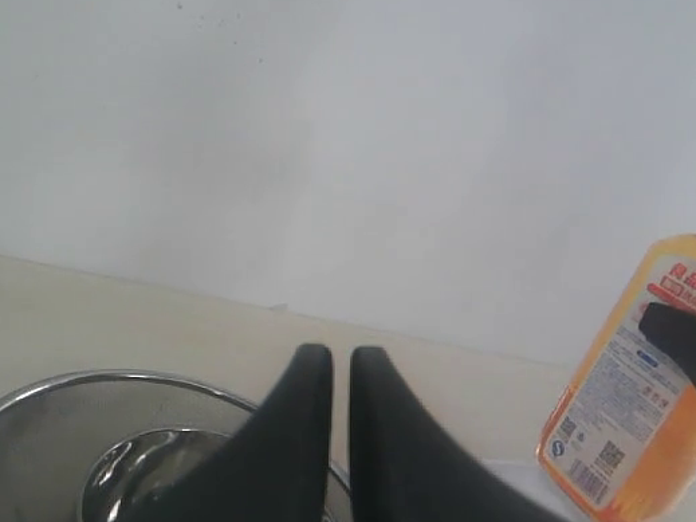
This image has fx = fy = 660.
est. distance the spot at <8, 389> to the steel bowl at <46, 391>: 132 millimeters
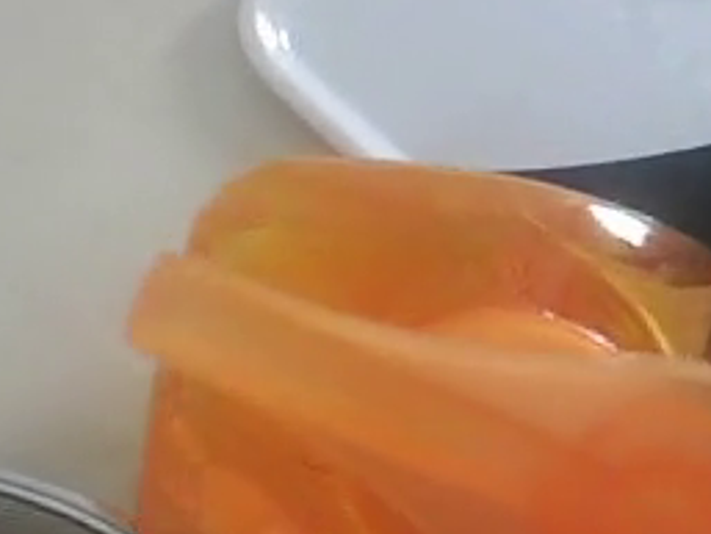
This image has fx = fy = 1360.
est. distance the spot at <648, 17> to the spot at <291, 87>: 129 millimeters
